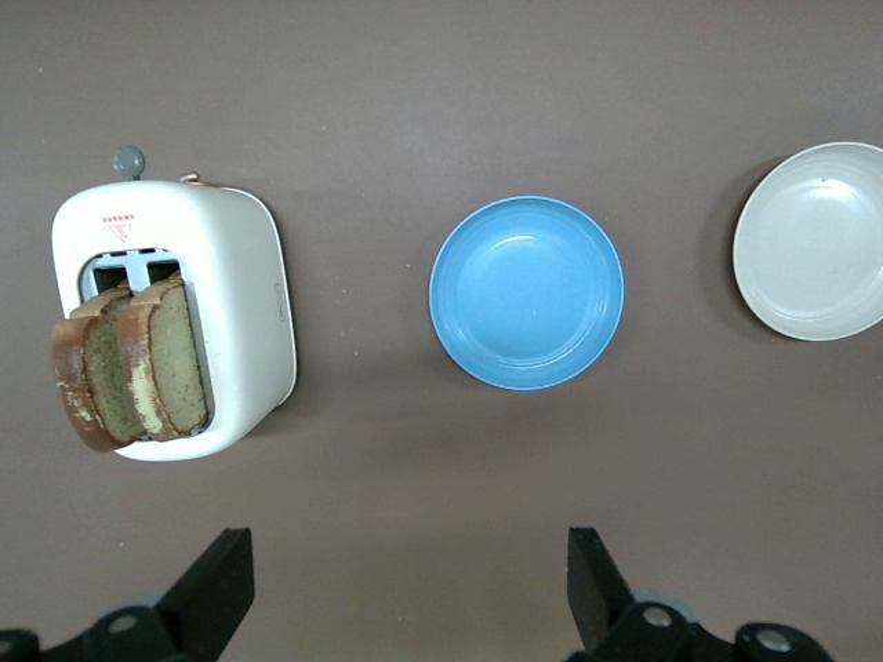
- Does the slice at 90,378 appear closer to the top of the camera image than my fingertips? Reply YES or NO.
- YES.
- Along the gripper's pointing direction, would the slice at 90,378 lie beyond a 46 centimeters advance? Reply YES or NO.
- NO.
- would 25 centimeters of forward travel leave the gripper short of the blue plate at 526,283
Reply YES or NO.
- YES.
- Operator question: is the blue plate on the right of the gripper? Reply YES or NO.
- YES.
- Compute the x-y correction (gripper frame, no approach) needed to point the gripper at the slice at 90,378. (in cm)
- 22.6 centimeters to the left, then 1.8 centimeters up.
